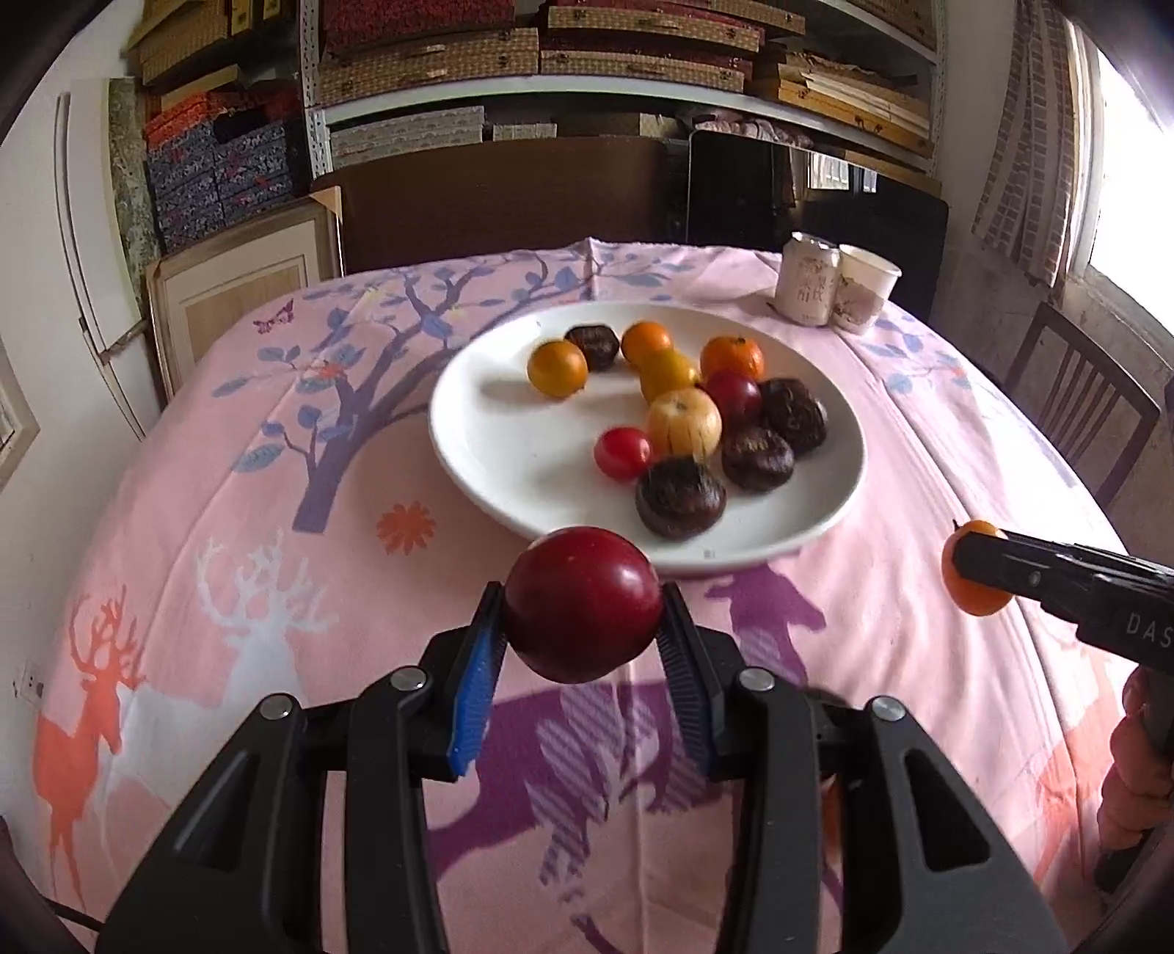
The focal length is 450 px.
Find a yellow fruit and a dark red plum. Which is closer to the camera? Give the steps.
Yellow fruit: at (684, 423), depth ≈ 22.5 cm
Dark red plum: at (582, 604), depth ≈ 9.7 cm
Depths: 9.7 < 22.5
Answer: dark red plum
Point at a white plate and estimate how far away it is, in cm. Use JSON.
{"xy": [485, 448], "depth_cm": 24.5}
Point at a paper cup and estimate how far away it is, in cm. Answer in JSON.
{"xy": [866, 288], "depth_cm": 36.5}
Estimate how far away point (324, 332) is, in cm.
38.7
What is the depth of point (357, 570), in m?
0.201
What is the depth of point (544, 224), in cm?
97.6
